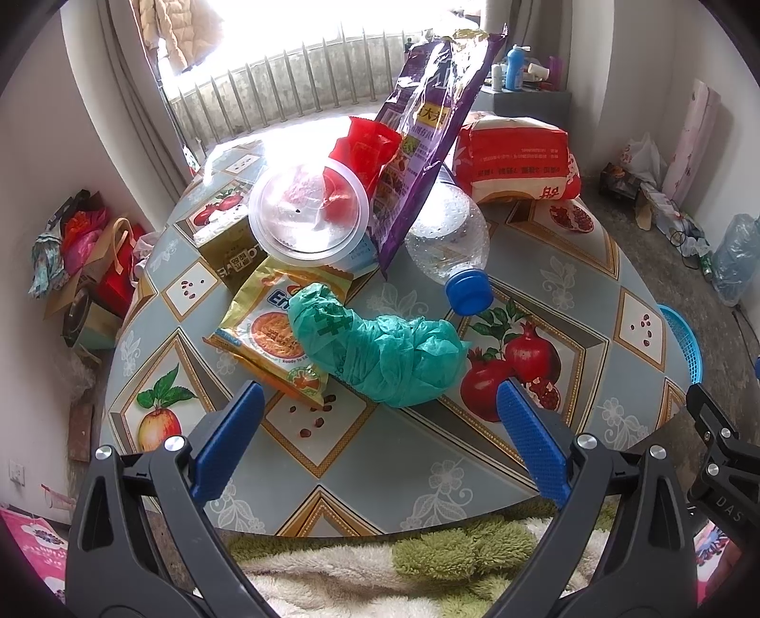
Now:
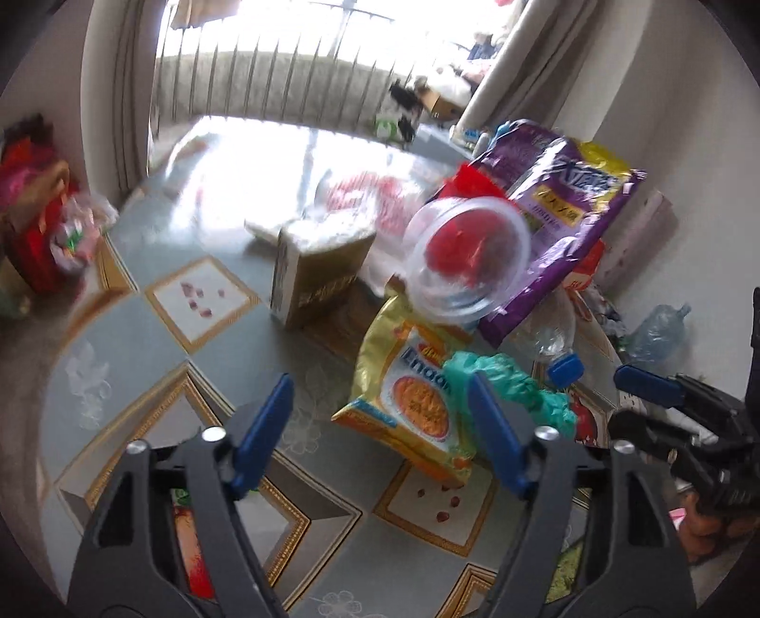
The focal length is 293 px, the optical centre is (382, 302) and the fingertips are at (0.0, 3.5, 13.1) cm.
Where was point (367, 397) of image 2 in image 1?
[225, 326]
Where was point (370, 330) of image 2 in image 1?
[245, 283]
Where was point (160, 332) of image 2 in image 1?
[166, 314]
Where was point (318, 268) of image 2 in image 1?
[218, 252]
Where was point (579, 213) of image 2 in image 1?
[446, 112]
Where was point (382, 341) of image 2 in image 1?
[253, 289]
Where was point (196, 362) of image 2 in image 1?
[183, 326]
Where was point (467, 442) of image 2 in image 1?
[315, 364]
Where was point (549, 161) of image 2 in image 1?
[429, 72]
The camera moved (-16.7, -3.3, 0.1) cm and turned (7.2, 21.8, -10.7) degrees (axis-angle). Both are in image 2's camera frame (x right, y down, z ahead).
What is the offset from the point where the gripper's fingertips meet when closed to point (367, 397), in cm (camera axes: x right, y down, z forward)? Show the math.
In image 1: (225, 326)
Lens distortion: too large to triangulate
Estimated depth ≈ 12.5 cm
Right of the camera ≈ -0.7 cm
Down from the camera ≈ 4.2 cm
From the fingertips = (right, down, depth) - fingertips = (-0.7, 4.2, 12.5) - (0.0, 3.5, 13.1) = (-0.7, 0.7, -0.6) cm
Is that point where the fingertips would close? yes
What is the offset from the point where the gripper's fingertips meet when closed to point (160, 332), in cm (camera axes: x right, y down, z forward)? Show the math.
In image 1: (166, 314)
Lens distortion: too large to triangulate
Estimated depth ≈ 15.0 cm
Right of the camera ≈ -14.5 cm
Down from the camera ≈ 1.9 cm
From the fingertips = (right, down, depth) - fingertips = (-14.5, 1.9, 15.0) - (0.0, 3.5, 13.1) = (-14.5, -1.6, 1.9) cm
Is that point where the fingertips would close? no
